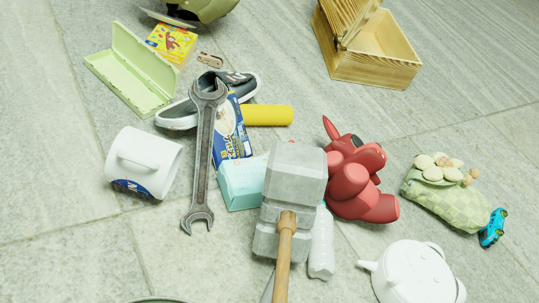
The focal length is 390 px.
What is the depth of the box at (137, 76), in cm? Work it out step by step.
Opposite edges: (101, 51), (168, 104)
Physical span ≈ 16.4 cm
Apparent span = √((168 − 101)² + (104 − 51)²) = 85 px
Depth = focal length × physical span ÷ apparent span = 390 × 16.4 ÷ 85 = 75.2 cm
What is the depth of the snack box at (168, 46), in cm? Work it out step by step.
Opposite edges: (153, 29), (191, 56)
Physical span ≈ 10.2 cm
Apparent span = √((191 − 153)² + (56 − 29)²) = 47 px
Depth = focal length × physical span ÷ apparent span = 390 × 10.2 ÷ 47 = 84.6 cm
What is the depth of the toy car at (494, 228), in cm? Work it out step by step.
Opposite edges: (506, 210), (481, 246)
Physical span ≈ 8.7 cm
Apparent span = √((506 − 481)² + (246 − 210)²) = 44 px
Depth = focal length × physical span ÷ apparent span = 390 × 8.7 ÷ 44 = 77.1 cm
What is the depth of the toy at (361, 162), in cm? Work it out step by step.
Opposite edges: (323, 115), (395, 220)
Physical span ≈ 23.7 cm
Apparent span = √((395 − 323)² + (220 − 115)²) = 127 px
Depth = focal length × physical span ÷ apparent span = 390 × 23.7 ÷ 127 = 72.8 cm
